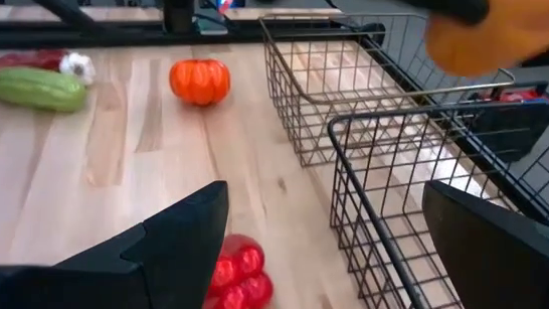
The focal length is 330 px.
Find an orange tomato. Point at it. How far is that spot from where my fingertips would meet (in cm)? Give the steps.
Where the fingertips would meet: at (335, 198), depth ≈ 10.9 cm
Orange tomato: at (200, 75), depth ≈ 43.6 cm
Ahead = object depth - fingertip depth = 43.6 - 10.9 = 32.7 cm
Right of the fingertips ≈ -14.7 cm
Down from the fingertips ≈ -10.7 cm
Total distance = sqrt(ahead^2 + right^2 + down^2) = sqrt(32.7^2 + (-14.7)^2 + (-10.7)^2) = 37.4 cm
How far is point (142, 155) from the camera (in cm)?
39.2
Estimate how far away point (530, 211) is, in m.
0.39
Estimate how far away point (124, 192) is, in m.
0.35
